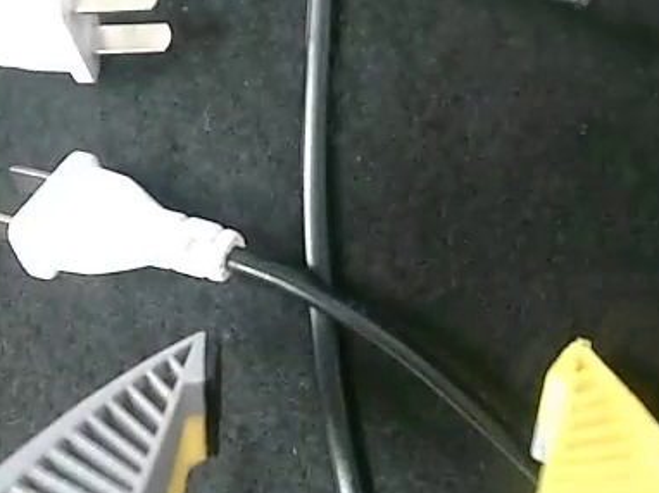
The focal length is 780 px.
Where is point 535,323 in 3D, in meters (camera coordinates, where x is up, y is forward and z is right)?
(-0.013, 0.134, 0.034)

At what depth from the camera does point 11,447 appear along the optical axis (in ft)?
0.517

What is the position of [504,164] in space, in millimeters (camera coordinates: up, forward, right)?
(14, 136, 29)

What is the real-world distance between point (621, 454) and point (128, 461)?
0.200ft

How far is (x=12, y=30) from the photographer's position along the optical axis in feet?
0.450

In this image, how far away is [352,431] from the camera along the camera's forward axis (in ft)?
0.464

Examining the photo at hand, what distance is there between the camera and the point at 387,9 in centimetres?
14.0

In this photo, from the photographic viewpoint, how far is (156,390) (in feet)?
0.359

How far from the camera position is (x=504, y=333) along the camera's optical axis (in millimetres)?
135

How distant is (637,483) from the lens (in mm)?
97

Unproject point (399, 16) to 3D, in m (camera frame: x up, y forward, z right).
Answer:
(0.041, 0.140, 0.012)

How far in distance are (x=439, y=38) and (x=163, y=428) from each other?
81 millimetres

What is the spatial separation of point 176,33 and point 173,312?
5.4 centimetres

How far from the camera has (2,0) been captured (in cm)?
13.6

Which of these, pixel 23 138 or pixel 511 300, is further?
pixel 23 138

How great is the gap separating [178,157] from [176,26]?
26mm

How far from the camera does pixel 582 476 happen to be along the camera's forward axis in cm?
9.8

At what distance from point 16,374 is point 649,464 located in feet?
0.387
